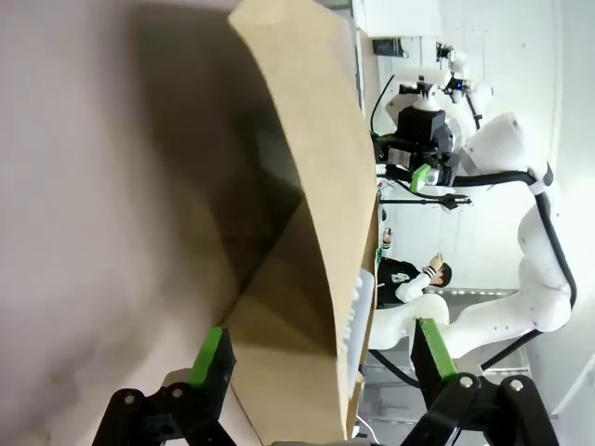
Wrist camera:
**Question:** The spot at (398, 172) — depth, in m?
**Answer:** 0.436 metres.

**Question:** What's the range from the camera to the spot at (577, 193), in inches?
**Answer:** 92.7 inches.

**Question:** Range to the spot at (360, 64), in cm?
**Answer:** 151.2 centimetres.

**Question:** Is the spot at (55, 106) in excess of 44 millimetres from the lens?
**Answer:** Yes.

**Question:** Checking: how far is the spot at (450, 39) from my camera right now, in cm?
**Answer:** 242.6 centimetres.

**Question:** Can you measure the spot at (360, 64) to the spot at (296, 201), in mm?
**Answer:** 1415 millimetres.

